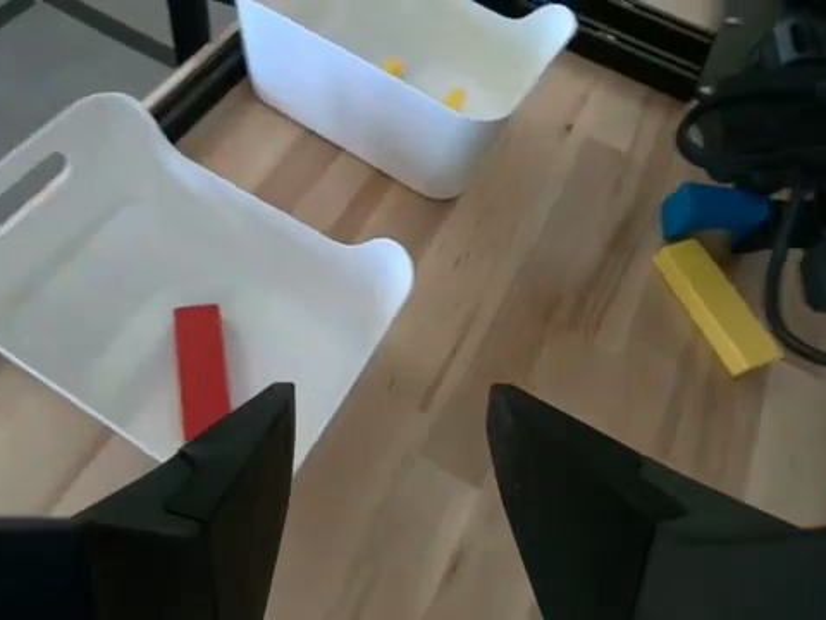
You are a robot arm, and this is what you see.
Query: Is the red block located at column 198, row 324 to the right of the blue block located at column 702, row 207 or to the left of it, in the image?
Result: left
Query: To get the red block located at column 198, row 324 onto the blue block located at column 702, row 207, is the required image direction down or up?
Result: up
